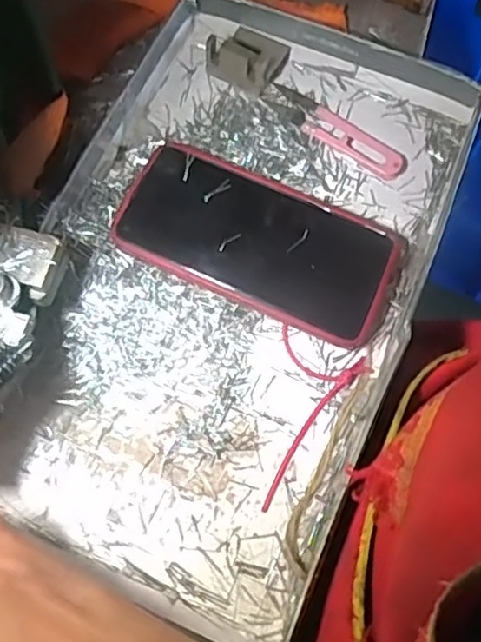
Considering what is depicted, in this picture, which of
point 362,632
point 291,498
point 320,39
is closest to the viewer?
point 362,632

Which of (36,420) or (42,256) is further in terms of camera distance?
(36,420)

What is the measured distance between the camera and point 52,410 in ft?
1.18

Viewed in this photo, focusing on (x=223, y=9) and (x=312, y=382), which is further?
(x=223, y=9)

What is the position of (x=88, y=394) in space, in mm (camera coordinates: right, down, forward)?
(-84, 40, 364)

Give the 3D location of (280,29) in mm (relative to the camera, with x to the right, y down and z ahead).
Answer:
(27, -197, 422)

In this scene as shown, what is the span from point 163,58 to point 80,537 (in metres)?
0.30

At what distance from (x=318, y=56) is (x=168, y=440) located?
10.59 inches

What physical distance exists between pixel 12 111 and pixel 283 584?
304 mm

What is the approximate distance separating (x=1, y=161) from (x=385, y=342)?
9.12 inches

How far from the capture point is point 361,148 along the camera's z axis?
0.41m

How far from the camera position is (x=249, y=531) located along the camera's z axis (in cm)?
34.6

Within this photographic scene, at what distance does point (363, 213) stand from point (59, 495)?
24.0 cm

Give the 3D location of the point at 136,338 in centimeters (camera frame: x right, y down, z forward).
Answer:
(-5.9, 1.0, 37.0)

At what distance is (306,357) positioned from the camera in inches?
14.75

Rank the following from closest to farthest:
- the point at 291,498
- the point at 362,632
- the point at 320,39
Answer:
the point at 362,632, the point at 291,498, the point at 320,39

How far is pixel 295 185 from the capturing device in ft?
1.33

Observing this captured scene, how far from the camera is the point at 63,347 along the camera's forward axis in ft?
1.21

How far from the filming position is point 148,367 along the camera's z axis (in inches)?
14.47

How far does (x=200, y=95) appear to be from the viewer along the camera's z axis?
42.5 cm

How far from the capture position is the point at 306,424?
36.2cm

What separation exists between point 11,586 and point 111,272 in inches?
7.09

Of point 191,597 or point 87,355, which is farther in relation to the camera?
point 87,355
